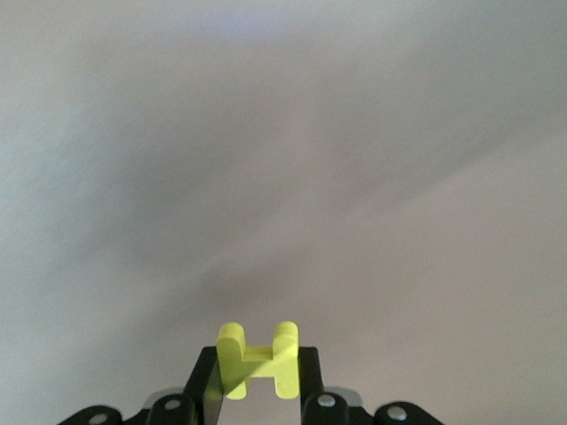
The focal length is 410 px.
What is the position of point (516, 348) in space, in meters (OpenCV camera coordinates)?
(0.174, 0.102, 0.298)

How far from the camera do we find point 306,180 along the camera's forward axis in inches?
9.17

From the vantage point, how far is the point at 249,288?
266 millimetres

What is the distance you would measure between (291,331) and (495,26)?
177mm

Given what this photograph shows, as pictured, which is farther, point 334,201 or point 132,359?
point 132,359

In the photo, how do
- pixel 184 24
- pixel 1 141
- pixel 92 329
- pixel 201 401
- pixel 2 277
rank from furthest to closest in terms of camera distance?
pixel 92 329
pixel 2 277
pixel 1 141
pixel 184 24
pixel 201 401

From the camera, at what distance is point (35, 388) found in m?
0.30

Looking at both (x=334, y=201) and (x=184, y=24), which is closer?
(x=184, y=24)

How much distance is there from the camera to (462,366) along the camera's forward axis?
30.5 cm

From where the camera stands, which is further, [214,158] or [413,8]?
[214,158]

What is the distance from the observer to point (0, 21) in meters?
0.19

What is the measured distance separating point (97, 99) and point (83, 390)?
22.2 cm

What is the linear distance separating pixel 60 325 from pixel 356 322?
0.20 m

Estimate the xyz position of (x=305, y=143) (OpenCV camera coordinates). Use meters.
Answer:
(0.012, -0.038, 0.223)

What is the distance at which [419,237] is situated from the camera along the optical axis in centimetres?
25.2

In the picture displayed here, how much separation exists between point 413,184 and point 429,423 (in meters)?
0.16

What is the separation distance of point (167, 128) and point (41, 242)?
0.11 m

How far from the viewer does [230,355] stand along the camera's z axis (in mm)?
146

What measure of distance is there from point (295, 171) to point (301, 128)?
2.5 centimetres

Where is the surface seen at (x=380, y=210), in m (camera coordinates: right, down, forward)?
(0.058, -0.001, 0.243)

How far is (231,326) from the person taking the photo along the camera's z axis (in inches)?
5.88

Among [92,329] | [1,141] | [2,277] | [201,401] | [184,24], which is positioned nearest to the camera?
[201,401]

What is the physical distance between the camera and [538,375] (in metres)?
0.31
